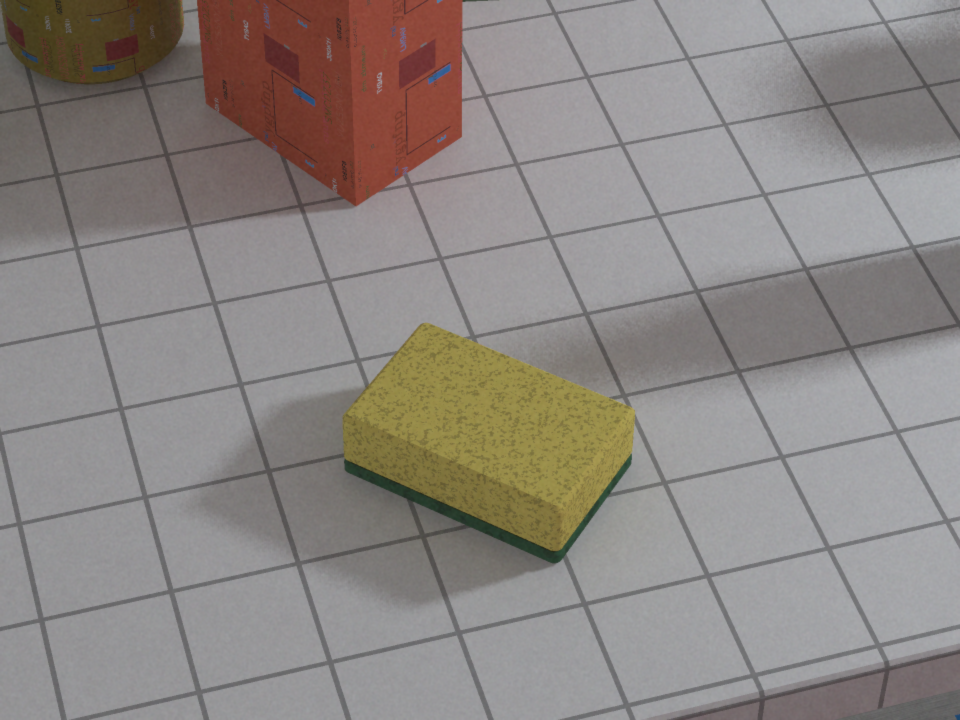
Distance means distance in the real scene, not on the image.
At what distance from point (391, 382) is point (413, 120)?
0.156m

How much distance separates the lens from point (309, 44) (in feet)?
3.420

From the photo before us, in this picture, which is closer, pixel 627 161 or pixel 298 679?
pixel 298 679

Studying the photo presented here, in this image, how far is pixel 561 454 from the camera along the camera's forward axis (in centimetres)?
94.4

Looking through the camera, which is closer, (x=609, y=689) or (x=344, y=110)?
(x=609, y=689)

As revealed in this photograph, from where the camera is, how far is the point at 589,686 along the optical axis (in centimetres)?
90.8

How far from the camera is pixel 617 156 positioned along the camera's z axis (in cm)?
110.7

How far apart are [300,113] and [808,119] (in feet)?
0.734

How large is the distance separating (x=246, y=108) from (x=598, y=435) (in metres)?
0.251

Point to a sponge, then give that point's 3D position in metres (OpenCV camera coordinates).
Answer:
[489, 441], at (0.003, 0.030, 0.948)

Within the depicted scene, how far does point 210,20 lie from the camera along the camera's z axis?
42.86 inches

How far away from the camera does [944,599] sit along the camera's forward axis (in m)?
0.937

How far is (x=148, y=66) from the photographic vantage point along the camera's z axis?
113.6 cm

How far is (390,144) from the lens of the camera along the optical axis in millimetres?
1077

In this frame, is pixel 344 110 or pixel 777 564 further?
pixel 344 110

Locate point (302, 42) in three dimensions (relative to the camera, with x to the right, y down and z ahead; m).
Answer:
(-0.072, -0.129, 1.045)

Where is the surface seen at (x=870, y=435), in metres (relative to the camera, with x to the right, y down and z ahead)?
(0.150, 0.029, 0.994)

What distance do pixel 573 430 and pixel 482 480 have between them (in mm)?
41
